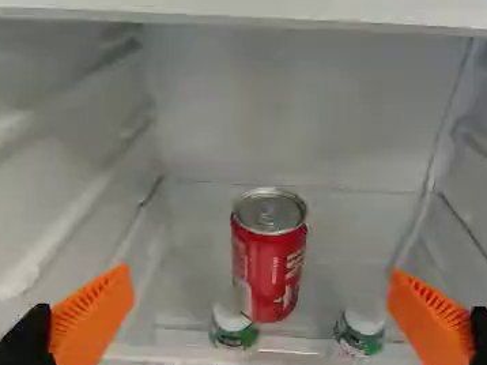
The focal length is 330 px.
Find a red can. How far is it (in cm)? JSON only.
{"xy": [268, 217], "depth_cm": 24.1}
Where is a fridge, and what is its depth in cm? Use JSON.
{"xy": [75, 53], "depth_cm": 24.5}
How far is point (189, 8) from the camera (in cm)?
11.5
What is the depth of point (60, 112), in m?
0.234
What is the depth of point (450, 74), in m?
0.367
